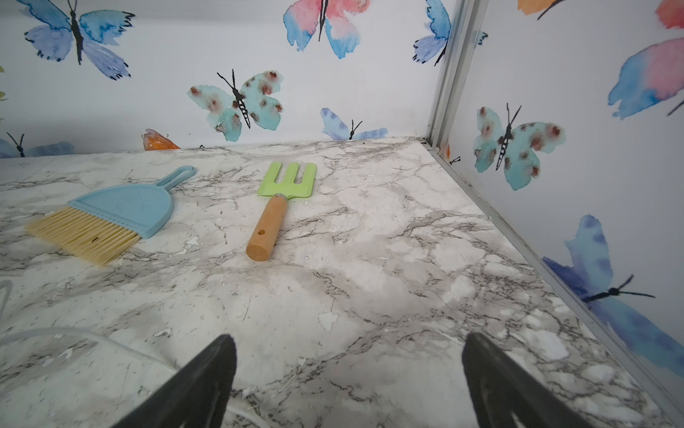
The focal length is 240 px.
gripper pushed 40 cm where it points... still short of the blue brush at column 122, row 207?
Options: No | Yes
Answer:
No
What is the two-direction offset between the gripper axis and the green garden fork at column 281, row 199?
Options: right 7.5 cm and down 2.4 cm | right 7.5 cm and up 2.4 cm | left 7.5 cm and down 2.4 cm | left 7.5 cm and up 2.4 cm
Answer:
left 7.5 cm and down 2.4 cm
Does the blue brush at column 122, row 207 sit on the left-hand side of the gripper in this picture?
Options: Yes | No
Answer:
Yes
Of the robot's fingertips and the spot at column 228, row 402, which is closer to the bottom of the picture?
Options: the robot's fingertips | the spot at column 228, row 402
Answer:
the spot at column 228, row 402
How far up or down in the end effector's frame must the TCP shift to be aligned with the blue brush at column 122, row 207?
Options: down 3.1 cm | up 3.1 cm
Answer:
down 3.1 cm
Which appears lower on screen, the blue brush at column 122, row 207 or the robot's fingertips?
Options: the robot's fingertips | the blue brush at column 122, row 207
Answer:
the robot's fingertips
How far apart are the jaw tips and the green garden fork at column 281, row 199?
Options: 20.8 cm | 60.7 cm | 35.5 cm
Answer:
20.8 cm
